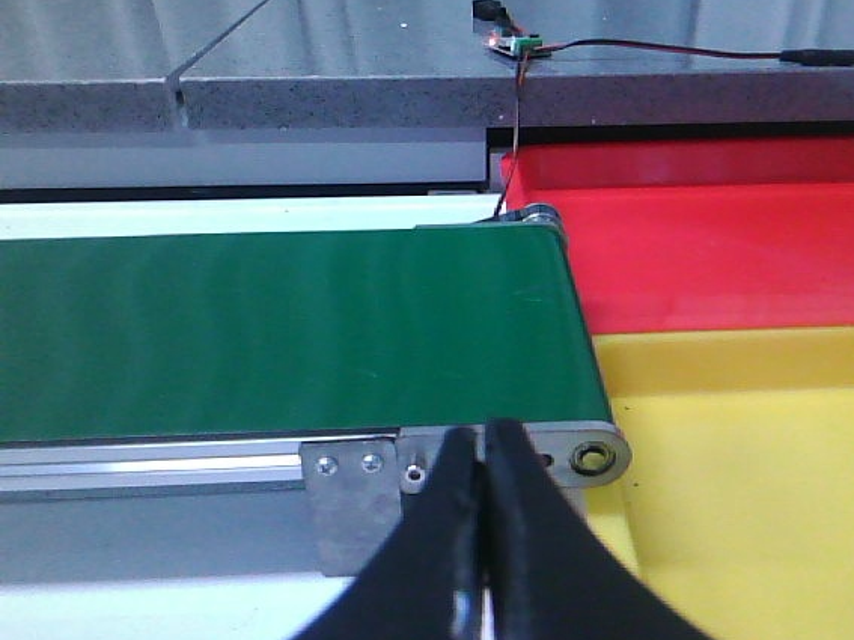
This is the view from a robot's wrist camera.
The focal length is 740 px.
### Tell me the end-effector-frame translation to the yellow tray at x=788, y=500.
It's 5.0 in to the right, 5.0 in down and 6.5 in forward.

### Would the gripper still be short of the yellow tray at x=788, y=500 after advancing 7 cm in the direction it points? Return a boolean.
True

